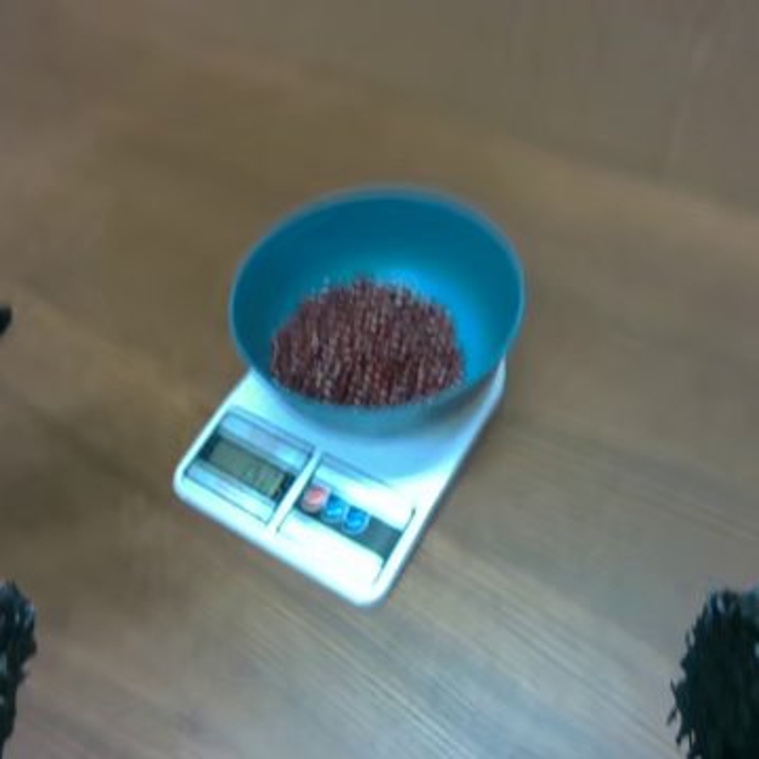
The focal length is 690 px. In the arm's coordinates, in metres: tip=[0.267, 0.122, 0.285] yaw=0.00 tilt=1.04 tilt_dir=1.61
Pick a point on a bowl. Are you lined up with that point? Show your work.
Bowl: pixel (488, 264)
Going straight down, the gripper lands: below the image
Gap right in the image ≈ 0.060 m
Gap up in the image ≈ 0.270 m
Image right, in the arm's axes = (cos(yaw), sin(yaw)) = (cos(0.00), sin(0.00)) = (1.000, 0.000)
Image up, in the arm's axes = (-sin(yaw), cos(yaw)) = (0.000, 1.000)
Move = gap right × image right + gap up × image up = 0.060 × (1.000, 0.000) + 0.270 × (0.000, 1.000) = (0.060, 0.270) m
Target = tip + move = (0.267, 0.122) + (0.060, 0.270) = (0.327, 0.392) m
Length of the move = √(0.060² + 0.270²) = 0.277 m
Lined up (within 0.02 m)? 0.277 ≥ 0.02, so no
